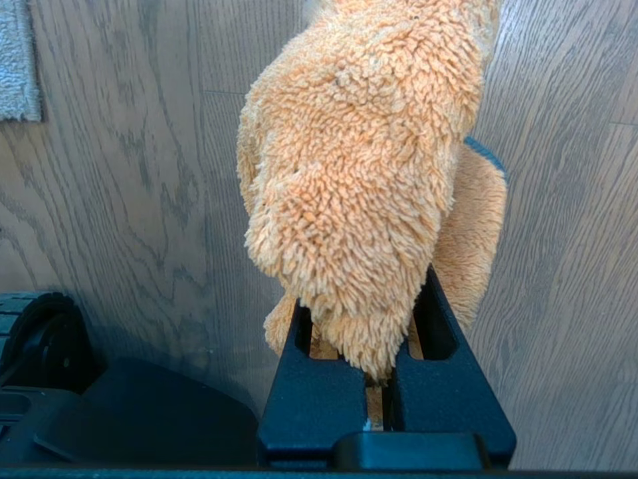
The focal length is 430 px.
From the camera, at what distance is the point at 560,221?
1.471 ft

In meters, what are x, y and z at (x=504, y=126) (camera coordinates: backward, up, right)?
(-0.406, 0.108, 0.177)

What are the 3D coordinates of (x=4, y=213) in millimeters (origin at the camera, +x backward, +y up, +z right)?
(-460, 28, -338)

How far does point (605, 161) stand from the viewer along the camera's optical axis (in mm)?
419

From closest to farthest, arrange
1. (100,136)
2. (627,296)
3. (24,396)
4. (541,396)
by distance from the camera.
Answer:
(24,396)
(100,136)
(627,296)
(541,396)

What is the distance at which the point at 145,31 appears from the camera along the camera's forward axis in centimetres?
37.9

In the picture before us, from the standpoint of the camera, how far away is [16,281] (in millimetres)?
498

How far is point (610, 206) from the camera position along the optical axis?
1.442ft

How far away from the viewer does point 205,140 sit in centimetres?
41.9

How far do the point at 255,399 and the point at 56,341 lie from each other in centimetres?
24.6

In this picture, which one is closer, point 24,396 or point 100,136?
point 24,396

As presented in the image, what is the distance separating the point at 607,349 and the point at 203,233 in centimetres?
50.9

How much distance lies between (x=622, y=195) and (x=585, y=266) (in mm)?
85

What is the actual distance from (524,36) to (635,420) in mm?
539

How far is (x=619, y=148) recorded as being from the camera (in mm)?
412

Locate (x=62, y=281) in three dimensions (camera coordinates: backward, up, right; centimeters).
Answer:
(-49.6, -4.9, -29.7)

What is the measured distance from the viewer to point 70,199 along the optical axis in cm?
45.1

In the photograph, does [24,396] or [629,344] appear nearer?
[24,396]

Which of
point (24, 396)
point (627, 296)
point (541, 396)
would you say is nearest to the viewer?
point (24, 396)

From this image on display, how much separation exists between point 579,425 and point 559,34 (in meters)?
0.51

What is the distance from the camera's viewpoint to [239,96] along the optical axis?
1.315 feet

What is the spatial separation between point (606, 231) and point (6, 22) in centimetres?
60.8

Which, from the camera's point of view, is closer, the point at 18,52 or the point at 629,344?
the point at 18,52
